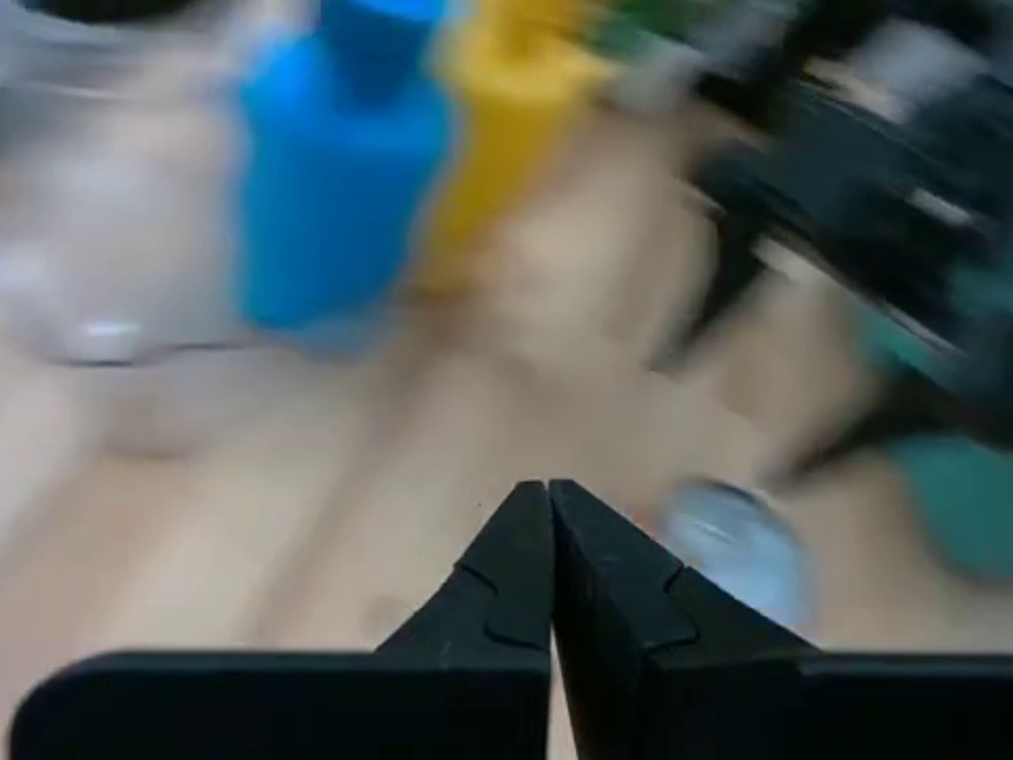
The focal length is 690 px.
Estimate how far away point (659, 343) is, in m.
0.415
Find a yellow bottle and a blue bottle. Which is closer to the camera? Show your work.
Yellow bottle: pixel (520, 72), depth ≈ 26.2 cm
Blue bottle: pixel (347, 112), depth ≈ 22.3 cm
Comparison: 22.3 < 26.2
Closer to the camera: blue bottle
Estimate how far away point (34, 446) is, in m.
0.276
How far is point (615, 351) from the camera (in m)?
0.401
